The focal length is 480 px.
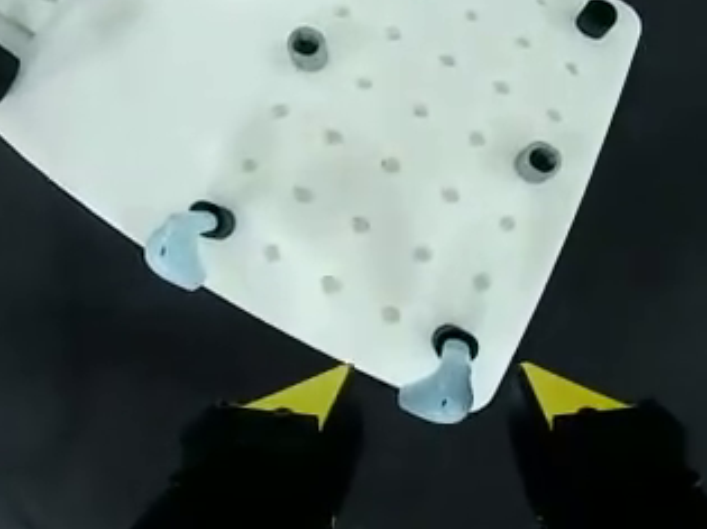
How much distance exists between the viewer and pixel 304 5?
144 mm

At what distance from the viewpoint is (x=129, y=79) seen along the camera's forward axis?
147 mm

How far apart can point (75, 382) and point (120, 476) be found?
0.039 metres

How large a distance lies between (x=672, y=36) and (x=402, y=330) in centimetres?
15.8

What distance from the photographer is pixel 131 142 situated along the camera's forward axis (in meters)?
0.147

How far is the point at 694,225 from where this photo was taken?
14.4 centimetres

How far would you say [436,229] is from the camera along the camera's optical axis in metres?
0.142

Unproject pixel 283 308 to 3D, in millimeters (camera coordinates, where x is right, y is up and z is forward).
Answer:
(-21, -14, 145)

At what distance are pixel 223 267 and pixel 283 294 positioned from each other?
21mm

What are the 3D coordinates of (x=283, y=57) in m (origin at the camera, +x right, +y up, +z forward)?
(-0.025, 0.067, 0.145)

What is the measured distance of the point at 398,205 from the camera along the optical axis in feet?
0.468

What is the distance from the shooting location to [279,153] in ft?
0.474

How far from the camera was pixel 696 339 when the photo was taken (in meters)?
0.144

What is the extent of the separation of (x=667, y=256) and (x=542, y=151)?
0.068m

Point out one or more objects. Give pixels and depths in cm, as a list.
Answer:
- light blue earbud [436,391]: 10.9 cm
